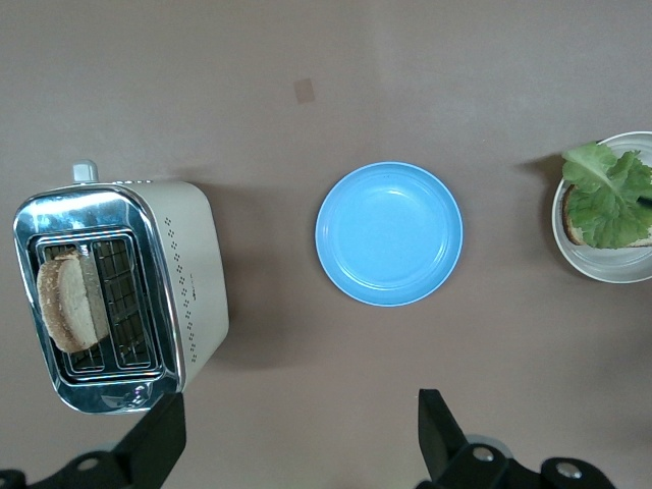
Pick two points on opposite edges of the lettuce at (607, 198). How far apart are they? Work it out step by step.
Physical span ≈ 13.0 cm
Edges: (607, 147), (607, 248)
Span in pixels = 248 - 147 = 101 px
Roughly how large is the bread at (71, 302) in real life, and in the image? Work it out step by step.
Physical span ≈ 9.6 cm
Edges: (60, 255), (82, 349)
Span in pixels = √((82 - 60)² + (349 - 255)²) = 97 px
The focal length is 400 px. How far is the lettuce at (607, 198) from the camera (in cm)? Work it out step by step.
Depth = focal length · physical span / span in pixels = 400 · 13.0 / 101 = 51.5 cm
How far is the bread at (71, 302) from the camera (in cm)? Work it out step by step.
Depth = focal length · physical span / span in pixels = 400 · 9.6 / 97 = 39.6 cm
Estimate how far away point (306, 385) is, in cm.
61.1
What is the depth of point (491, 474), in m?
0.10
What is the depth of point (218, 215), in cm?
56.8
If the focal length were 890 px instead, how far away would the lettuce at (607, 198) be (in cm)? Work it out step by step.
Depth = focal length · physical span / span in pixels = 890 · 13.0 / 101 = 114.6 cm
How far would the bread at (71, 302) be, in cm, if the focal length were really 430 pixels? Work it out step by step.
Depth = focal length · physical span / span in pixels = 430 · 9.6 / 97 = 42.6 cm
